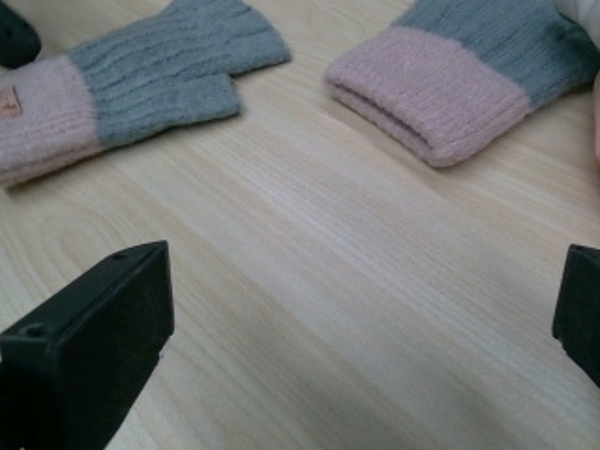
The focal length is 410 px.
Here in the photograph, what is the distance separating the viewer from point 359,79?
17.6 cm

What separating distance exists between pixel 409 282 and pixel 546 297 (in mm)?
45

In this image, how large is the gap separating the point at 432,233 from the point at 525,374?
0.06 meters

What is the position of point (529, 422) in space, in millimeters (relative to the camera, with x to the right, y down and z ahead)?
(66, 57, 112)

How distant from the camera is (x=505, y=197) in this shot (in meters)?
0.15

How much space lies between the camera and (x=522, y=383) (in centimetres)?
11.8

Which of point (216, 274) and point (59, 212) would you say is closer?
point (216, 274)

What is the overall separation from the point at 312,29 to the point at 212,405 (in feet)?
0.65

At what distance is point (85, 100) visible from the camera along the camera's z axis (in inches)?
7.67

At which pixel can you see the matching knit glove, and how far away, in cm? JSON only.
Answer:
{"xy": [450, 75], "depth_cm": 17.1}

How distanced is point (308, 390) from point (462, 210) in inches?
3.41

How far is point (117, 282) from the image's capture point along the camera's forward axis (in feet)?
0.24

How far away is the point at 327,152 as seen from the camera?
179 mm

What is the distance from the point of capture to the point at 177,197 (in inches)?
6.91

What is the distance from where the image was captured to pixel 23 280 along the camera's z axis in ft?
0.54

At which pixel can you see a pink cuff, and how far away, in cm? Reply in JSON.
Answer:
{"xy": [34, 122], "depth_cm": 18.9}

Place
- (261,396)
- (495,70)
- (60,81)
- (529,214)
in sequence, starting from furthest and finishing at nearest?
(60,81) → (495,70) → (529,214) → (261,396)

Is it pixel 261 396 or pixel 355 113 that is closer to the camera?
pixel 261 396

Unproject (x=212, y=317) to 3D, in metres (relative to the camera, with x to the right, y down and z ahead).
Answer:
(-0.030, 0.032, 0.144)
